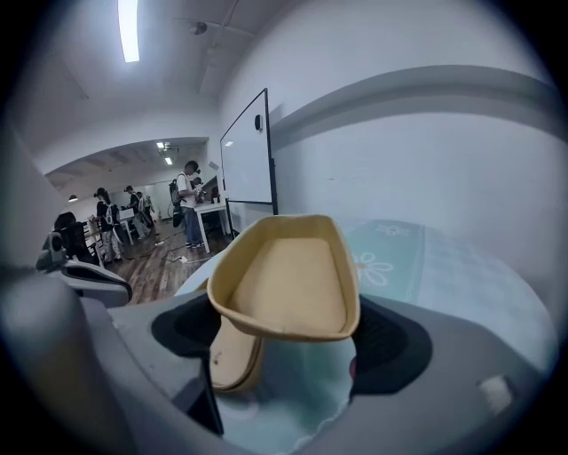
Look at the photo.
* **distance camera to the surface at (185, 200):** 2.08 m.
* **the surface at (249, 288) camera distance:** 0.11 m.
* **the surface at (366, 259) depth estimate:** 0.32 m.
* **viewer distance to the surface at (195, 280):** 0.29 m.
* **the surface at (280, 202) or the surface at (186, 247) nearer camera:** The surface at (280, 202).
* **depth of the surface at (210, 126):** 2.20 m.
